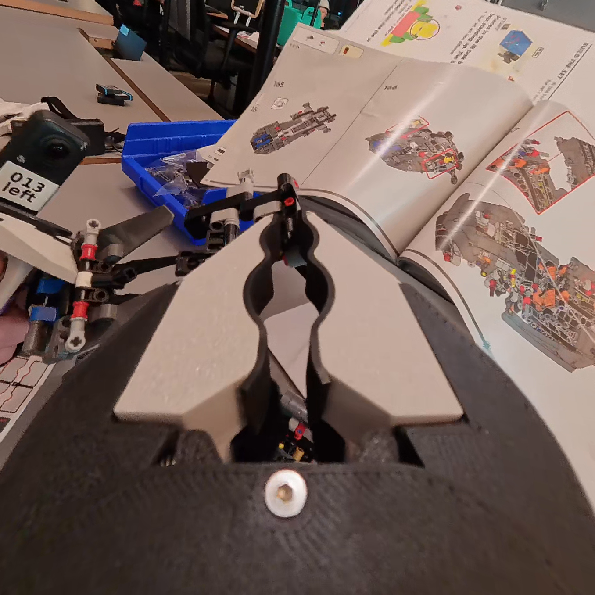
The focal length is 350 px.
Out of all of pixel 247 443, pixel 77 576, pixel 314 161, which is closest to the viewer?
pixel 77 576

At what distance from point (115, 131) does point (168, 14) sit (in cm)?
110.4

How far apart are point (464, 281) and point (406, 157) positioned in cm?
10.3

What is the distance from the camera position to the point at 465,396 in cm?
7.1

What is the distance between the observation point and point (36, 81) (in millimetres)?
751

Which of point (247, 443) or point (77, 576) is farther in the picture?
point (247, 443)

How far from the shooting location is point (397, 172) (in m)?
0.256

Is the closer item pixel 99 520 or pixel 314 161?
pixel 99 520

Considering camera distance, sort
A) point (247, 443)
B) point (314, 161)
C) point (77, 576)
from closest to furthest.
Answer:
point (77, 576)
point (314, 161)
point (247, 443)

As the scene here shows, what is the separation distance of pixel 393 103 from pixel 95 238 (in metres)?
0.256

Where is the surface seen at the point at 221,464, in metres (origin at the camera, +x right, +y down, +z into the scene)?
(-0.011, 0.024, 0.057)

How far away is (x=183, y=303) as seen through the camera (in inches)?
3.46

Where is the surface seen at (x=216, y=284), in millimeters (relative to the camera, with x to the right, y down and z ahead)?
(-21, -4, 93)

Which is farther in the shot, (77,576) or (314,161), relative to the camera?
(314,161)

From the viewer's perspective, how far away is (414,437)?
0.065m

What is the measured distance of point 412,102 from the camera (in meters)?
0.281

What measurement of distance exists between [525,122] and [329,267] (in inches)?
11.27

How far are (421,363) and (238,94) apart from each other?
3.107m

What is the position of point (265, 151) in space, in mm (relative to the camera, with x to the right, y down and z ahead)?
(-31, -145, 329)

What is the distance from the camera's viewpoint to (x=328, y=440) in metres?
0.341

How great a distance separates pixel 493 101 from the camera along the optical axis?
28.1 centimetres

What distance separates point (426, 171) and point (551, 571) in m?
0.260

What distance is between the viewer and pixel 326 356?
77 millimetres
